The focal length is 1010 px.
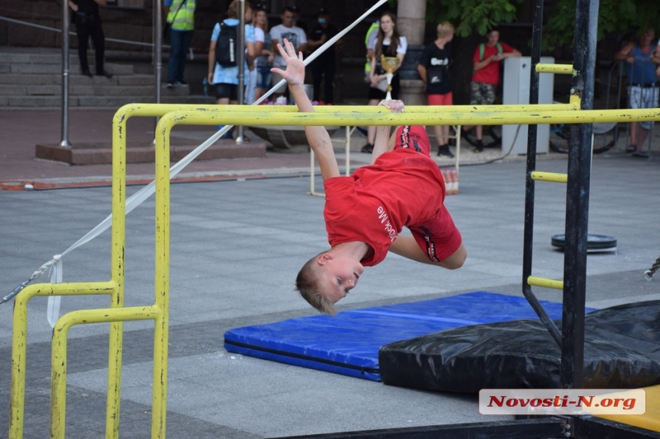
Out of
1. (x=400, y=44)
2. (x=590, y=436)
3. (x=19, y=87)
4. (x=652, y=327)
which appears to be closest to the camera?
(x=590, y=436)

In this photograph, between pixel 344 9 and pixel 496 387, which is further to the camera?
pixel 344 9

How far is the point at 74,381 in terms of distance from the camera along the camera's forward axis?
521cm

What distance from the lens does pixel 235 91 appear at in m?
15.9

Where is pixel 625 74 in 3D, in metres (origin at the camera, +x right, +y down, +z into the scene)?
(5.30, -2.59, 18.08)

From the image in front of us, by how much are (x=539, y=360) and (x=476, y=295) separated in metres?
2.22

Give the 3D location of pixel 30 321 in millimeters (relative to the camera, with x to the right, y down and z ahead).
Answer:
(-1865, 633, 6277)

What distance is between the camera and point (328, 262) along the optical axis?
4.36m

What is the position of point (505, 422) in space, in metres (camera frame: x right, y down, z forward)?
(0.76, 0.88, 4.38)

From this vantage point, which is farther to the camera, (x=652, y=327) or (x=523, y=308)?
(x=523, y=308)

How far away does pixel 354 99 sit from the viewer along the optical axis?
86.1ft

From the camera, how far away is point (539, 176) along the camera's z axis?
5.09 metres

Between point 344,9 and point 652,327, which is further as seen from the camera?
point 344,9

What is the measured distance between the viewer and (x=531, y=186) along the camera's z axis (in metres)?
5.34

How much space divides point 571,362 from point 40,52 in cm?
1870

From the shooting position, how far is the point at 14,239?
880 cm

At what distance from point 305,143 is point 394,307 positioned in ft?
33.5

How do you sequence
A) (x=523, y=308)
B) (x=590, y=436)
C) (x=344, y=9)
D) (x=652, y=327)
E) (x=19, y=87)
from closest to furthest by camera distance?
(x=590, y=436)
(x=652, y=327)
(x=523, y=308)
(x=19, y=87)
(x=344, y=9)

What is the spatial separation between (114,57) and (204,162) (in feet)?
30.0

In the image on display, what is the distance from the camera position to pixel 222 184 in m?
12.8

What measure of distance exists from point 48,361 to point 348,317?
186cm

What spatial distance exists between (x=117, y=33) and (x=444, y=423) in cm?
1996

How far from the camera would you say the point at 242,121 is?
3621mm
